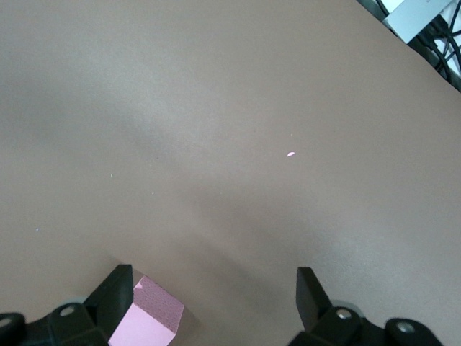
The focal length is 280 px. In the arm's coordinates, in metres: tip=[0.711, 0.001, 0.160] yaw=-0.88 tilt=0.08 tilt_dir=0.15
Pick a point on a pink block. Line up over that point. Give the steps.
Pink block: pixel (149, 324)
Where the gripper would land: (218, 227)
Offset right in the image ≈ -0.069 m
Offset up in the image ≈ -0.083 m
Image right, in the arm's axes = (cos(yaw), sin(yaw)) = (cos(-0.88), sin(-0.88)) = (0.637, -0.771)
Image up, in the arm's axes = (-sin(yaw), cos(yaw)) = (0.771, 0.637)
Move = offset right × image right + offset up × image up = -0.069 × (0.637, -0.771) + (-0.083) × (0.771, 0.637) = (-0.108, 0.000) m
Goal = tip + move = (0.711, 0.001) + (-0.108, 0.000) = (0.603, 0.001) m
Distance to move = √((-0.108)² + 0.000²) = 0.108 m
Lined up to begin with (within 0.02 m)? 0.108 ≥ 0.02, so no
